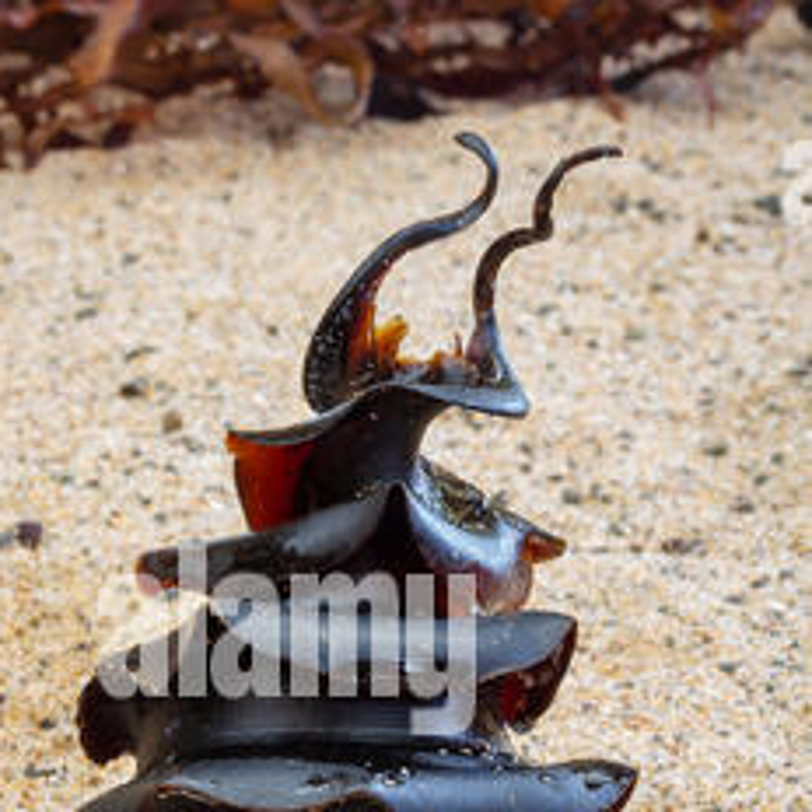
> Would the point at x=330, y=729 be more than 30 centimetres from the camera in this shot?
yes
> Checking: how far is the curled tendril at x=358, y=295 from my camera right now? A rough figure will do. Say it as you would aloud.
fifty-one centimetres
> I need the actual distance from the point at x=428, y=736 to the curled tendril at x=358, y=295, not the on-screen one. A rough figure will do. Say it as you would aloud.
seven centimetres
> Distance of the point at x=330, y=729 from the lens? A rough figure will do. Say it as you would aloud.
fifty centimetres
